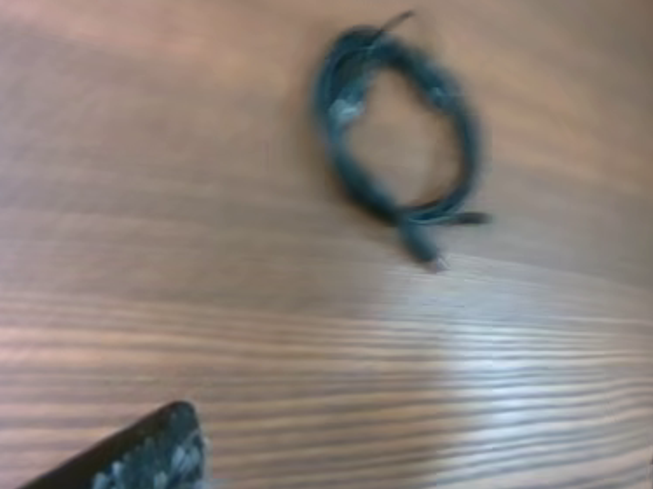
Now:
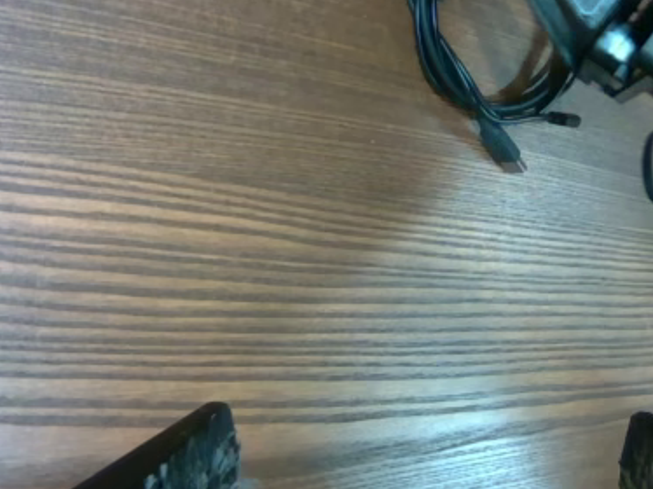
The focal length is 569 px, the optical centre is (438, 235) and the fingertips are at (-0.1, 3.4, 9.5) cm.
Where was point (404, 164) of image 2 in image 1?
[332, 273]
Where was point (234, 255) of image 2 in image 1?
[170, 374]
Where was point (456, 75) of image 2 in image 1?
[371, 186]
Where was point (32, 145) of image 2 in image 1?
out of view
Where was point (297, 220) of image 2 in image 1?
[232, 334]
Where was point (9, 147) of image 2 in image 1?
out of view
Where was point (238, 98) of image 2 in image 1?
[165, 222]
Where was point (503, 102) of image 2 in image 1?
[417, 207]
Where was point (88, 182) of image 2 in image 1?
[12, 310]
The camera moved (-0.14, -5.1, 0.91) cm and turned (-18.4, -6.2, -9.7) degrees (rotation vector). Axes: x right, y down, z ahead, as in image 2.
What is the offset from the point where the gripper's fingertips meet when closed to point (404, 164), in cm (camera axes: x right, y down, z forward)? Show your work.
In image 1: (332, 273)
Lens distortion: small
Corrected for the turn = (332, 273) rotated by (18.4, 6.2, 9.7) degrees = (403, 75)
Shift in y = 75 - 164 = -89 px
Pixels from centre = 75 - 235 = -160 px
Depth = (focal length * move down - pixels from centre * move ahead) / shift = (569 * (-5.1) - (-160) * 0.91) / (-89) = (-2901.9 - (-145.6)) / (-89) = -2756.3 / (-89) = 31.0 cm
Right of the camera = (x - centre x) * depth / focal length = (404 - 438) * 31.0 / 569 = -1.9 cm
Down from the camera = (y - centre y) * depth / focal length = (164 - 235) * 31.0 / 569 = -3.9 cm
From the fingertips = (right, down, depth) - fingertips = (-1.9, -3.9, 31.0) - (-0.1, 3.4, 9.5) = (-1.8, -7.3, 21.5) cm
Between the fingers? no
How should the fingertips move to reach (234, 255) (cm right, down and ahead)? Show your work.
In image 1: (170, 374)
Lens distortion: small
Corrected for the turn = (170, 374) rotated by (18.4, 6.2, 9.7) degrees = (242, 148)
Shift in y = 148 - 255 = -107 px
Pixels from centre = 148 - 235 = -87 px
Depth = (focal length * move down - pixels from centre * move ahead) / shift = (569 * (-5.1) - (-87) * 0.91) / (-107) = (-2901.9 - (-79.17)) / (-107) = -2822.73 / (-107) = 26.4 cm
Right of the camera = (x - centre x) * depth / focal length = (234 - 438) * 26.4 / 569 = -9.5 cm
Down from the camera = (y - centre y) * depth / focal length = (255 - 235) * 26.4 / 569 = 0.9 cm
From the fingertips = (right, down, depth) - fingertips = (-9.5, 0.9, 26.4) - (-0.1, 3.4, 9.5) = (-9.4, -2.5, 16.9) cm
Between the fingers? no
